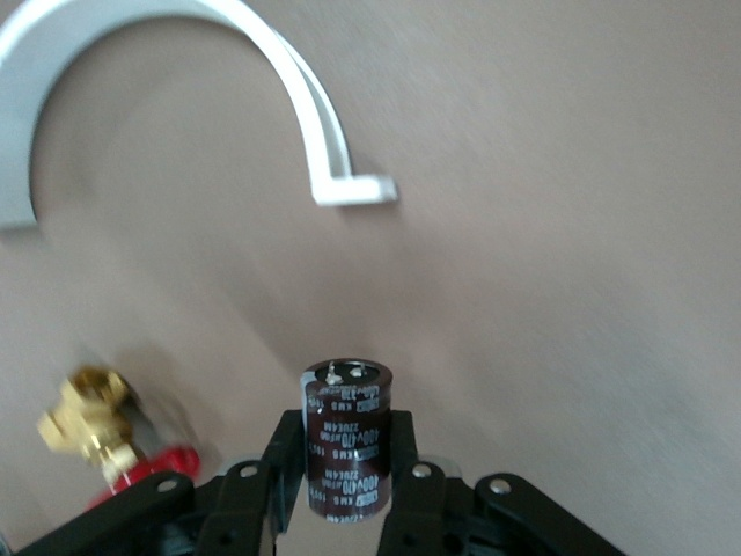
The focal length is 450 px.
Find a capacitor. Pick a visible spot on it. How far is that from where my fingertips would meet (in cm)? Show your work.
Where the fingertips would meet: at (346, 452), depth ≈ 16.4 cm
Capacitor: at (345, 390), depth ≈ 13.7 cm
Forward = object depth − fingertip depth = 13.7 − 16.4 = -2.7 cm
Right of the fingertips ≈ 0.2 cm
Down from the fingertips ≈ -2.9 cm
Total distance = √(forward² + right² + down²) = √((-2.7)² + 0.2² + (-2.9)²) = 4.0 cm
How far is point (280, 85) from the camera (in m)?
0.18
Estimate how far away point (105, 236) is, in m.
0.21
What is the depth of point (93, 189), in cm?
20.6
